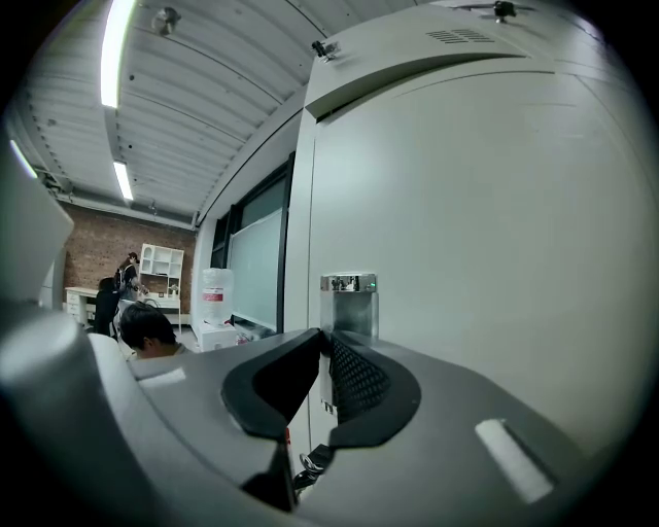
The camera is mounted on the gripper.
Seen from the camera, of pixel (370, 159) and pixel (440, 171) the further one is pixel (370, 159).
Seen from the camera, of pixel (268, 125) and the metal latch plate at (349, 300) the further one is pixel (268, 125).
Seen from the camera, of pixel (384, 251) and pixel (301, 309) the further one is pixel (301, 309).
